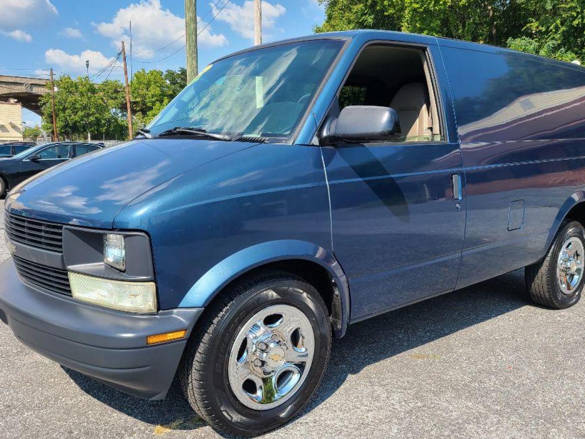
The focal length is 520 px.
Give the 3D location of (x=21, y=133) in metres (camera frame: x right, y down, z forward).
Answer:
(-33.38, -10.62, 65.24)

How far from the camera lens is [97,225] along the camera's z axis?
2.25 meters

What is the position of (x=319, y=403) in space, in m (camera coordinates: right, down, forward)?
(0.16, 1.04, 2.91)

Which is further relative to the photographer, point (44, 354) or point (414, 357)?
point (414, 357)

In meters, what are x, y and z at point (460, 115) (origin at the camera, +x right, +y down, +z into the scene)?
(1.12, -0.70, 3.42)

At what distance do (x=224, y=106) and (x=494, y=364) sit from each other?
243cm

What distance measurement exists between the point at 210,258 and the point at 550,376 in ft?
7.65

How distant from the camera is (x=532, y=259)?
4123 mm

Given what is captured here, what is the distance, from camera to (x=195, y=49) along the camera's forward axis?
11.5 m

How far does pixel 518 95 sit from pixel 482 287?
2142 millimetres

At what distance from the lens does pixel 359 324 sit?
4.16 meters

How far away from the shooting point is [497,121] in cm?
364

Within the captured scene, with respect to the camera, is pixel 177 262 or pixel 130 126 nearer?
pixel 177 262

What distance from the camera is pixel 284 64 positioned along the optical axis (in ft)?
10.4

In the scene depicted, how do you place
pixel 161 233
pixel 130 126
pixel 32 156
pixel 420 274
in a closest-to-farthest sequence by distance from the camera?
pixel 161 233
pixel 420 274
pixel 32 156
pixel 130 126

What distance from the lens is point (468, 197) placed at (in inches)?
133

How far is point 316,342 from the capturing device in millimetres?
2733

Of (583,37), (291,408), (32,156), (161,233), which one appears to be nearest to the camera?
(161,233)

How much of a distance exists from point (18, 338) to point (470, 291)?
394cm

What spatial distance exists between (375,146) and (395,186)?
0.84 feet

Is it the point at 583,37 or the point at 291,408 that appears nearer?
the point at 291,408

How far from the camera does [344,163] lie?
2755 millimetres

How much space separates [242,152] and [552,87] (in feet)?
9.90
